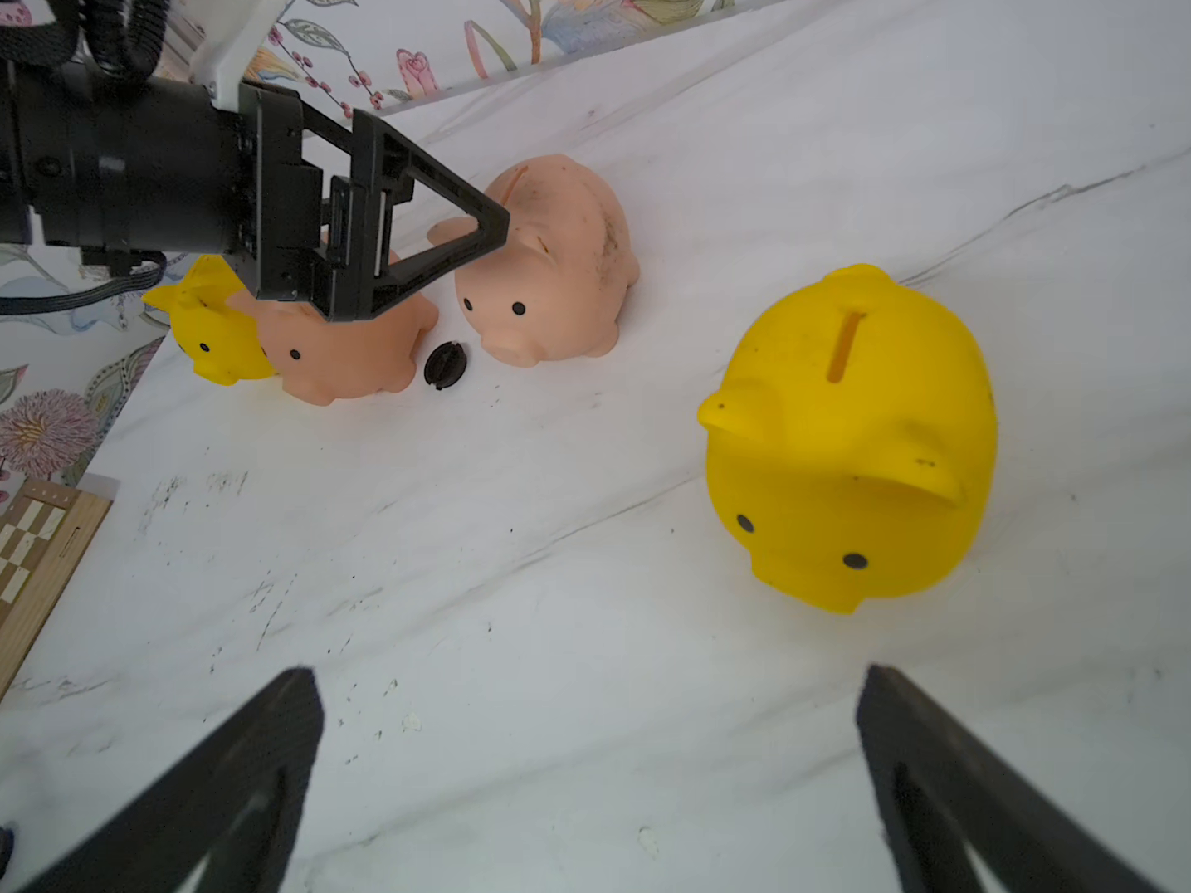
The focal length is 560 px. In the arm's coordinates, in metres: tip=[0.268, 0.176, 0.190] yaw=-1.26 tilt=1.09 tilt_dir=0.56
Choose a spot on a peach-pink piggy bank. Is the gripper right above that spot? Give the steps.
Peach-pink piggy bank: at (334, 358)
Where the gripper would land: (767, 748)
Gap right in the picture ≈ -0.227 m
Gap up in the picture ≈ 0.199 m
Picture right, in the arm's axes = (cos(yaw), sin(yaw)) = (cos(-1.26), sin(-1.26)) = (0.306, -0.952)
Picture up, in the arm's axes = (-sin(yaw), cos(yaw)) = (0.952, 0.306)
Move = gap right × picture right + gap up × picture up = -0.227 × (0.306, -0.952) + 0.199 × (0.952, 0.306) = (0.120, 0.277) m
Goal = tip + move = (0.268, 0.176) + (0.120, 0.277) = (0.388, 0.453) m
Length of the move = √(0.120² + 0.277²) = 0.302 m
Lined up (within 0.02 m)? 0.302 ≥ 0.02, so no
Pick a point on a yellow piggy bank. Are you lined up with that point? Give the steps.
Yellow piggy bank: at (217, 338)
Where the gripper would land: (767, 748)
Gap right in the picture ≈ -0.355 m
Gap up in the picture ≈ 0.248 m
Picture right, in the arm's axes = (cos(yaw), sin(yaw)) = (cos(-1.26), sin(-1.26)) = (0.306, -0.952)
Picture up, in the arm's axes = (-sin(yaw), cos(yaw)) = (0.952, 0.306)
Move = gap right × picture right + gap up × picture up = -0.355 × (0.306, -0.952) + 0.248 × (0.952, 0.306) = (0.127, 0.414) m
Goal = tip + move = (0.268, 0.176) + (0.127, 0.414) = (0.395, 0.590) m
Length of the move = √(0.127² + 0.414²) = 0.433 m
Lined up (within 0.02 m)? 0.433 ≥ 0.02, so no
